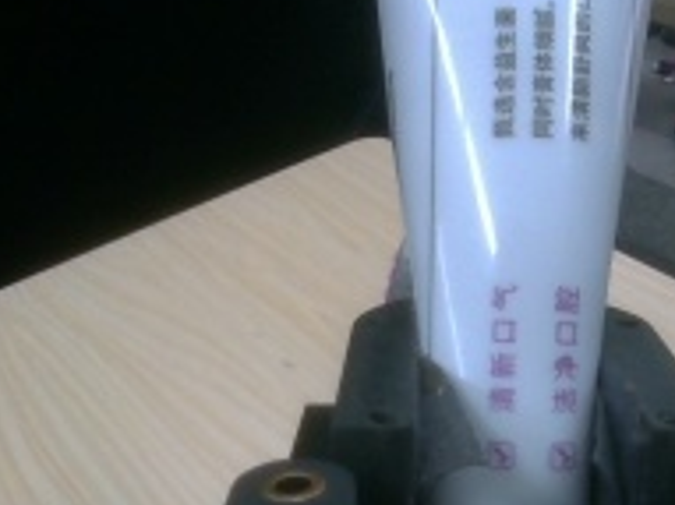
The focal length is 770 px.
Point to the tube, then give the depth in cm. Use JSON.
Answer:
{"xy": [507, 185], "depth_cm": 7.4}

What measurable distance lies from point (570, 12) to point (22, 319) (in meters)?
0.454

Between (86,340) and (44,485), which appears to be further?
(86,340)

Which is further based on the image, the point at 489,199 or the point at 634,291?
the point at 634,291

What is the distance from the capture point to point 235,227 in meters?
0.528

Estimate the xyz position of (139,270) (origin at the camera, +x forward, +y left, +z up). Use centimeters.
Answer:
(49.9, 12.2, -1.2)

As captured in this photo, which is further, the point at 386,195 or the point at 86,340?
the point at 386,195

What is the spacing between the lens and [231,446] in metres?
0.369

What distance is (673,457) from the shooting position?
0.066 metres

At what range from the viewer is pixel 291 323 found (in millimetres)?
440

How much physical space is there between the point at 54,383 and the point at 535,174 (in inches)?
15.55

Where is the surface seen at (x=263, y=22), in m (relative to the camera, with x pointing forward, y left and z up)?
(0.609, 0.054, 0.174)

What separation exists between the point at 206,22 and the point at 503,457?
0.554 m

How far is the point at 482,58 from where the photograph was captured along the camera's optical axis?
7.4 cm

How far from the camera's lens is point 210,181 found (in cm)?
63.0

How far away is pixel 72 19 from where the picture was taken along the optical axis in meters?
0.535

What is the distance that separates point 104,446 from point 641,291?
301 millimetres

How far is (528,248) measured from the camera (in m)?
0.073
